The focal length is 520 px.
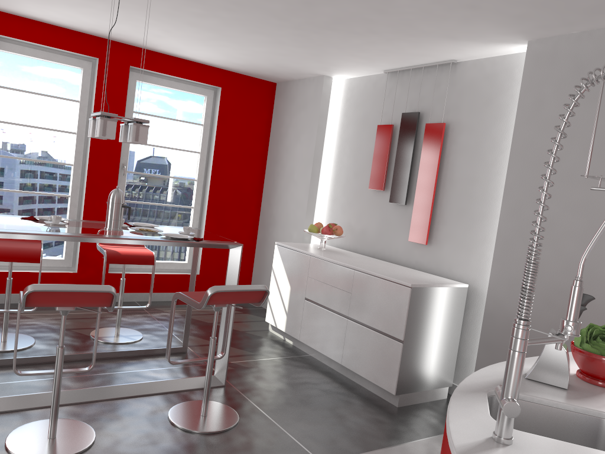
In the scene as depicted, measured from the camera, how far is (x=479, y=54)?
12.9 ft

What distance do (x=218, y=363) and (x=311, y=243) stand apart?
193cm

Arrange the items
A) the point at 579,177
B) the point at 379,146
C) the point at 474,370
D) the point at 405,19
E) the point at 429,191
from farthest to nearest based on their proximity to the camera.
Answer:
1. the point at 379,146
2. the point at 429,191
3. the point at 474,370
4. the point at 405,19
5. the point at 579,177

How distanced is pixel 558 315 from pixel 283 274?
8.00ft

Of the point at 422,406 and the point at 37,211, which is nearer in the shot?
the point at 422,406

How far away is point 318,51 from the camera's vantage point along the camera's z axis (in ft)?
14.7

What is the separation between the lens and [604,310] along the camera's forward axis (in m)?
2.98

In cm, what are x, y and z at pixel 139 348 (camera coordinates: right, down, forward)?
(-130, 96, 416)

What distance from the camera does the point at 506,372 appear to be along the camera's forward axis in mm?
1296

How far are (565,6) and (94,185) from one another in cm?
427

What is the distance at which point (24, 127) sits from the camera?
4.89 m

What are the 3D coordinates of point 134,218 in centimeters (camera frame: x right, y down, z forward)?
(-179, -9, 557)

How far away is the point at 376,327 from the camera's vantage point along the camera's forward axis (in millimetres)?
3826

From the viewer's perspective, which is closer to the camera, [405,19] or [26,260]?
[405,19]

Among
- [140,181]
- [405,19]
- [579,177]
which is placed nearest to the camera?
[579,177]

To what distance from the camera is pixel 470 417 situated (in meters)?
1.43

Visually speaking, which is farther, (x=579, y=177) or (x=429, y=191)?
(x=429, y=191)

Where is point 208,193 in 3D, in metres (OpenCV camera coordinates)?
(-1.05, -0.37, 5.87)

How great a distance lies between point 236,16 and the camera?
3.81 meters

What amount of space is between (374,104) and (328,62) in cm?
60

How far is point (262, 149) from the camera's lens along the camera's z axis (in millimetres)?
6169

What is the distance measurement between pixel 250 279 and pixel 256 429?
332 cm

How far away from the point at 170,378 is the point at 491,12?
3135mm
